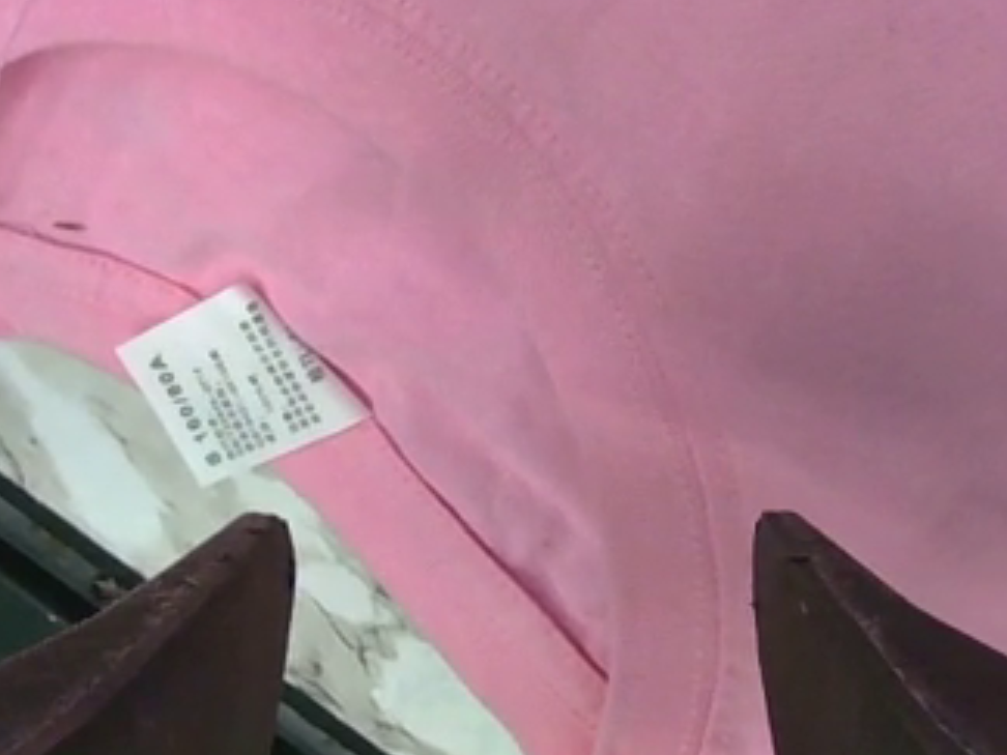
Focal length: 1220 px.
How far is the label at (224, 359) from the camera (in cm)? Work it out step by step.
Real span: about 3.0 cm
Edges: (191, 307), (284, 451)
Apparent span = sqrt((284 - 191)^2 + (451 - 307)^2) = 171 px
Depth = focal length * real span / apparent span = 1220 * 3.0 / 171 = 21.4 cm
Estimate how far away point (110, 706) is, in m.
0.089
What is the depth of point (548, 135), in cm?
16.9
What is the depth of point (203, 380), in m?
0.221
